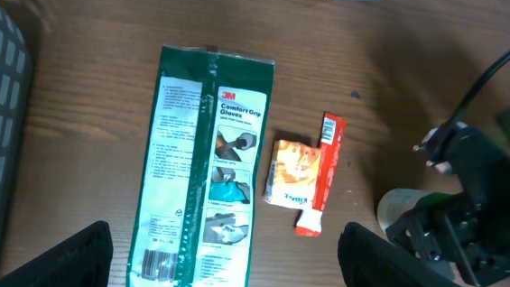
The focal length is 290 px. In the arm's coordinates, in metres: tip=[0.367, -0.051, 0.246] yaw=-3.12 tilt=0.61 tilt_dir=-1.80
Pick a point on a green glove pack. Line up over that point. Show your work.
Green glove pack: at (190, 255)
Going straight down, the gripper lands at: (185, 193)
Error right in the image: about 0.008 m
Error up in the image: about -0.068 m
Image right, in the arm's axes = (cos(yaw), sin(yaw)) = (cos(-3.12), sin(-3.12)) = (-1.000, -0.022)
Image up, in the arm's axes = (-sin(yaw), cos(yaw)) = (0.022, -1.000)
Move = error right * image right + error up * image up = 0.008 * (-1.000, -0.022) + (-0.068) * (0.022, -1.000) = (-0.009, 0.068) m
New position = tip + move = (0.367, -0.051) + (-0.009, 0.068) = (0.358, 0.017) m
Length of the move = sqrt((-0.009)^2 + 0.068^2) = 0.069 m
Already lined up (within 0.02 m)? 0.069 >= 0.02, so no
